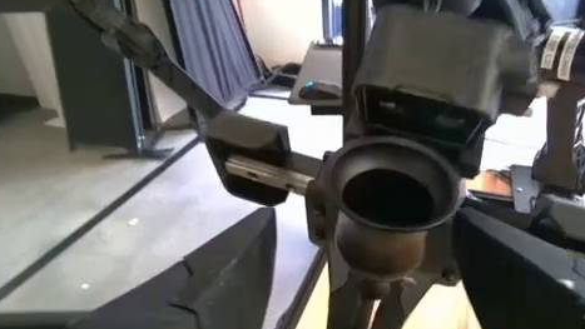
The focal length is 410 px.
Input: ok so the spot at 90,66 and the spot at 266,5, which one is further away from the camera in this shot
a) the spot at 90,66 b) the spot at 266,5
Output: b) the spot at 266,5
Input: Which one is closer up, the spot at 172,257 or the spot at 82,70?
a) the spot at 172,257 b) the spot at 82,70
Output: a) the spot at 172,257
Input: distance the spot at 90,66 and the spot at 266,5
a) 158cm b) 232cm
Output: a) 158cm
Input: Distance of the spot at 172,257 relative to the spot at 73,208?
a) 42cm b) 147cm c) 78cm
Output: c) 78cm
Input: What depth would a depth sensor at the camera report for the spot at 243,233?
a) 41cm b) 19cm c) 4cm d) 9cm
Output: d) 9cm
